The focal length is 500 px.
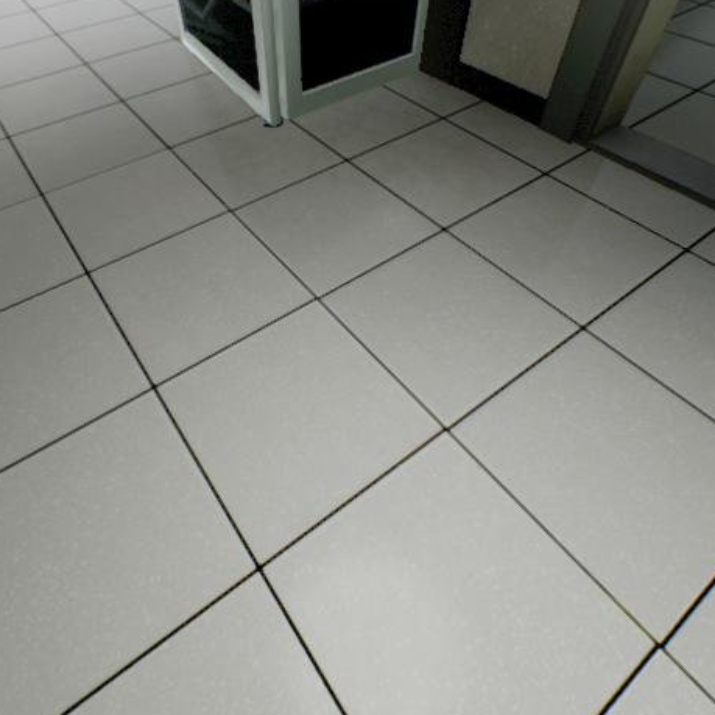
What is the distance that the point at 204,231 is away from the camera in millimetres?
1548

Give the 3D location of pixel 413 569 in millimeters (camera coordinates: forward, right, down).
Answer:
(1021, 99, 396)

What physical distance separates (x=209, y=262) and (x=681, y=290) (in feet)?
4.44

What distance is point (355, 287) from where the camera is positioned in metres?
1.44

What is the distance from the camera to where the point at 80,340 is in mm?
1275

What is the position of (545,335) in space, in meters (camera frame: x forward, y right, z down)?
(1.37, 0.48, -0.07)

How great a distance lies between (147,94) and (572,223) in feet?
6.12

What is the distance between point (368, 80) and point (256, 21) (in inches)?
24.5

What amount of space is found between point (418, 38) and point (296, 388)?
1793 mm

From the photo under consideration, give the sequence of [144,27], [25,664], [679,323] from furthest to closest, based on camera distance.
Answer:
1. [144,27]
2. [679,323]
3. [25,664]

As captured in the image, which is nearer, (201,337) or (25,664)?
(25,664)

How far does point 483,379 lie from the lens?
128 cm

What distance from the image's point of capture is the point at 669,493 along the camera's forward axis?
1.15 m

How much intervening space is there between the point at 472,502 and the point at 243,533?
47 cm

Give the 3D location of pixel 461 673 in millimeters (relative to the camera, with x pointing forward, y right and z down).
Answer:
(934, 168, 526)

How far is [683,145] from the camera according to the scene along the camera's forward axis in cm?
193

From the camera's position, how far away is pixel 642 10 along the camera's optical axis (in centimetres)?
152

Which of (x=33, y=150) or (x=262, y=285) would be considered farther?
(x=33, y=150)

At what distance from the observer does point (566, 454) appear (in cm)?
118

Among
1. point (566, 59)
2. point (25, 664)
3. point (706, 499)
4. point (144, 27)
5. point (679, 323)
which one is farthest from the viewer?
point (144, 27)

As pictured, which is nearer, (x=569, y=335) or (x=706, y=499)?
(x=706, y=499)

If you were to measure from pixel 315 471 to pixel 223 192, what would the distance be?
1.07 m

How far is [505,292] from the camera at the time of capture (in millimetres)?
1453
